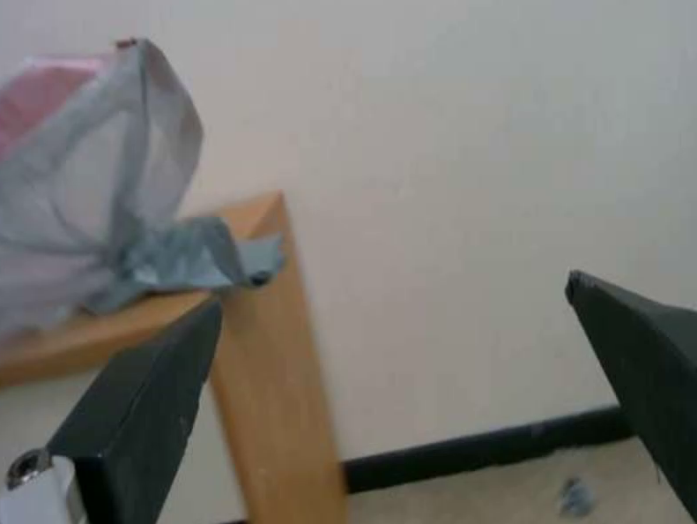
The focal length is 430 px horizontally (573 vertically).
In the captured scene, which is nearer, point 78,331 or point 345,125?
point 78,331

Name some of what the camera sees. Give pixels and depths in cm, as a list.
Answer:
- wall [513,111]: 60.9 cm

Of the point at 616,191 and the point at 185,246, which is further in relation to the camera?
the point at 616,191

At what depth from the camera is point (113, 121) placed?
335mm

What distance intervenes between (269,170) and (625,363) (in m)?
0.598

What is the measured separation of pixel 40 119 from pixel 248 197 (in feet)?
1.174

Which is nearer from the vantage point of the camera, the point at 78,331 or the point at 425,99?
the point at 78,331

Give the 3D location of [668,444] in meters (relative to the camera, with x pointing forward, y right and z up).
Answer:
(0.085, 0.065, -0.028)

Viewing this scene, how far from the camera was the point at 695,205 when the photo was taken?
0.624 metres

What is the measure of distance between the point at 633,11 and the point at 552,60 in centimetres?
11.5

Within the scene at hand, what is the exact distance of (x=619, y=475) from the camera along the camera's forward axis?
2.239 feet

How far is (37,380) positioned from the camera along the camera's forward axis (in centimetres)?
37.9

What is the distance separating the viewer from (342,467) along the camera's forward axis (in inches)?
30.83

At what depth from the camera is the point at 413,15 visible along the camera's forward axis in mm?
585

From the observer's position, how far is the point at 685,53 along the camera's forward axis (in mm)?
573

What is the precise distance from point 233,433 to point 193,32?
17.21 inches

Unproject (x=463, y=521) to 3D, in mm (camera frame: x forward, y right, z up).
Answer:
(694, 189, -318)

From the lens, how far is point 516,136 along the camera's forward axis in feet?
2.025
